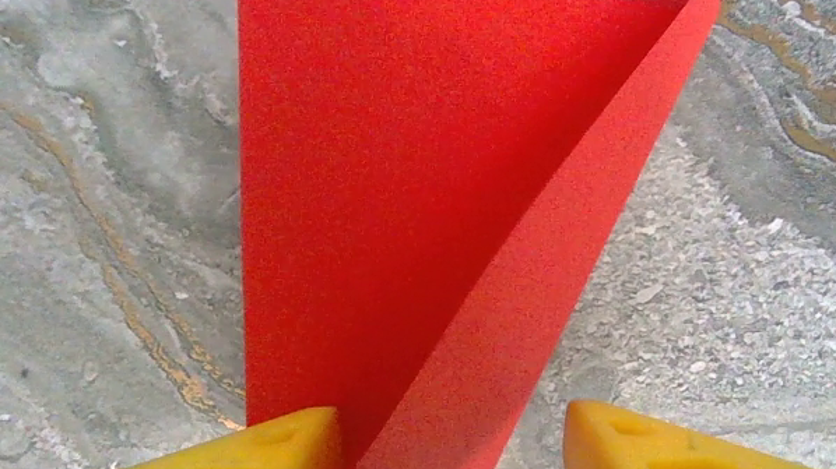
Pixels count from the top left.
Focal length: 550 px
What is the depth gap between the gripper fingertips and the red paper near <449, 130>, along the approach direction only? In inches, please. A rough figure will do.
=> In the pointing direction, the distance still to close between the jaws and the red paper near <449, 130> is 1 inch.
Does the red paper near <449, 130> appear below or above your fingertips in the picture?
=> In the picture, the red paper near <449, 130> is above the fingertips.
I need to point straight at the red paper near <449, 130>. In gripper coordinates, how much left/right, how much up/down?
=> The alignment correction needed for the red paper near <449, 130> in the gripper frame is 0.1 centimetres to the left and 4.7 centimetres up.
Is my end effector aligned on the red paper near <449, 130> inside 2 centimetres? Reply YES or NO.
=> NO.
